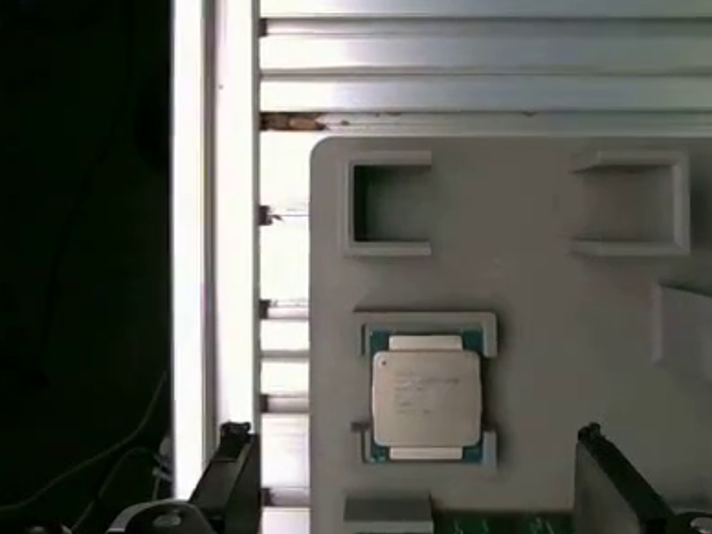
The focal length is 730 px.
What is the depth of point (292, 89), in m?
0.310
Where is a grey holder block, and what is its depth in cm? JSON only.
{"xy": [635, 193], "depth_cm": 29.9}
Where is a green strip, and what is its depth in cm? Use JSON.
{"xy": [459, 533], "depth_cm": 28.4}
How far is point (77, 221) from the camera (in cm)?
113.3
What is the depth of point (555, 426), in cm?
29.9
